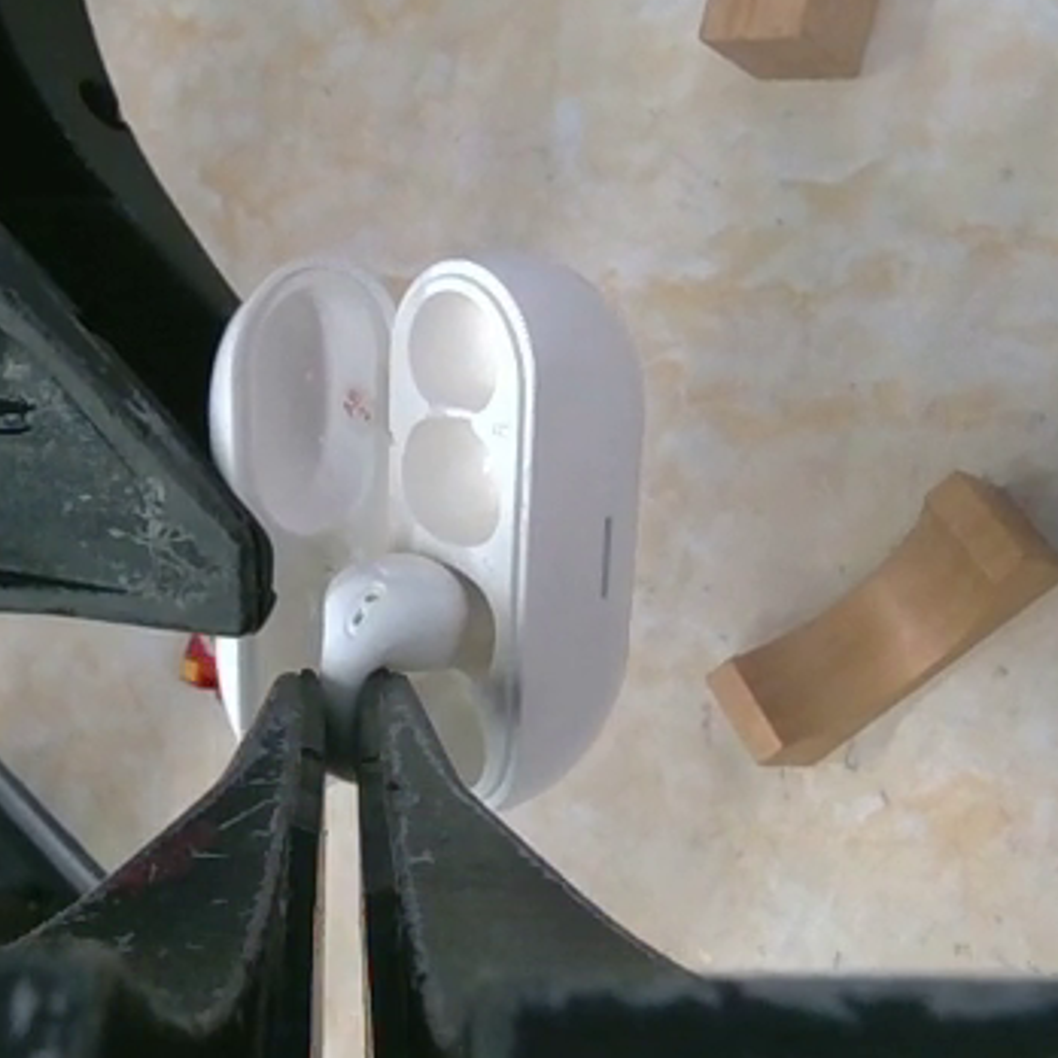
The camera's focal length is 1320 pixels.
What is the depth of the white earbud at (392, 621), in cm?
14.5
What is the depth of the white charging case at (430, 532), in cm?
15.2
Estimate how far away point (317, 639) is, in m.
0.159
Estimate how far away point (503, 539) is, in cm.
14.3
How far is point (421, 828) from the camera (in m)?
0.098
